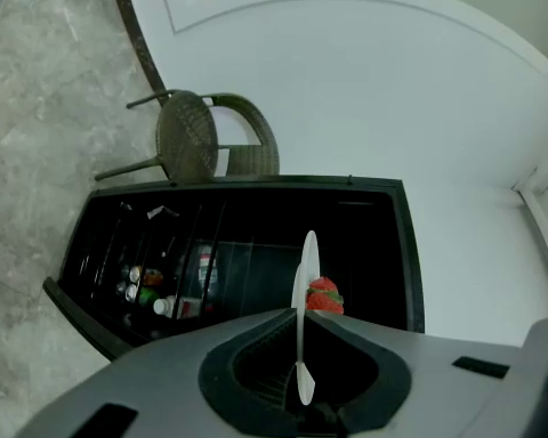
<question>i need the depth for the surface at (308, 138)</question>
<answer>Close to 89.2 cm.</answer>
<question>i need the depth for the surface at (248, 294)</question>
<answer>Close to 52.8 cm.</answer>
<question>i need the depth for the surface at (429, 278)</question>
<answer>Close to 62.2 cm.</answer>
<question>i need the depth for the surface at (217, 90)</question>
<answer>Close to 75.3 cm.</answer>
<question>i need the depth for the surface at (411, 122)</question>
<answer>Close to 66.1 cm.</answer>
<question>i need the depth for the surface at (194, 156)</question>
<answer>Close to 68.6 cm.</answer>
